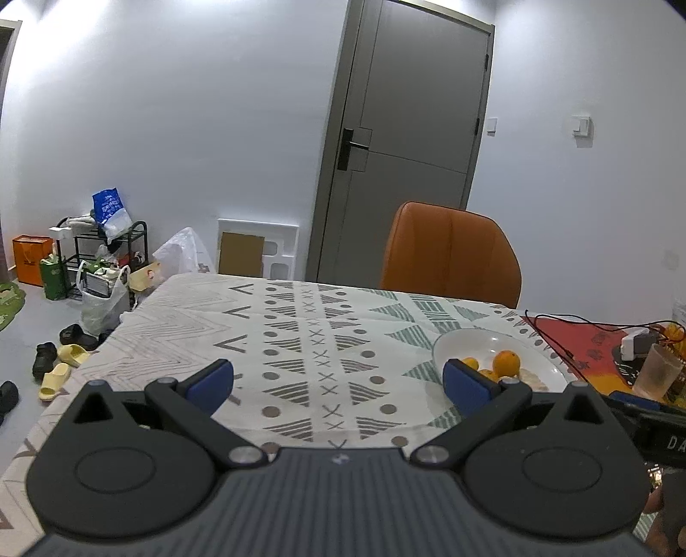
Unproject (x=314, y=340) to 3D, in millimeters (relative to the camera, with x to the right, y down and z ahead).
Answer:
(-34, 73, 425)

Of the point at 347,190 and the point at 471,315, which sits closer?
the point at 471,315

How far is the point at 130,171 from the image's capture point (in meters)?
1.51

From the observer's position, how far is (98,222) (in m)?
1.39

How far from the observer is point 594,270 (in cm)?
85.4

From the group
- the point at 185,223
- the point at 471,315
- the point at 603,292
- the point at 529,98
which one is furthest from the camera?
the point at 185,223

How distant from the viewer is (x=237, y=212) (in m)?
1.70

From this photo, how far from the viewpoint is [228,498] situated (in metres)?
0.04

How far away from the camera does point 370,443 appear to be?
0.28m

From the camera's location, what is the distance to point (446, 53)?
142.5 cm

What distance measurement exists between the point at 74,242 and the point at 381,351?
2.18 m

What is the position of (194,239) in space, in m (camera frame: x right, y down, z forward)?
(-0.774, -0.246, 1.561)

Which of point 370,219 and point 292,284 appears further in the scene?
point 370,219

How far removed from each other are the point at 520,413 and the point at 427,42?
2008mm

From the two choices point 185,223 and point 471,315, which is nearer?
point 471,315

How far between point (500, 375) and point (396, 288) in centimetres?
43.2

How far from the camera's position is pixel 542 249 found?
3.751 ft

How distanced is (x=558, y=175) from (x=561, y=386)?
1087mm

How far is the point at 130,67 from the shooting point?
1232mm

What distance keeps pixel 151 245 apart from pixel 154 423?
1974 mm

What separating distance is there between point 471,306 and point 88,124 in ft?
7.29

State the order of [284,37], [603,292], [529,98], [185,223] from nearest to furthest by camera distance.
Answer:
[603,292] → [529,98] → [284,37] → [185,223]

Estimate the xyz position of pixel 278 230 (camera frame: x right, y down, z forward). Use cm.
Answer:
(-34.3, -30.8, 174.1)
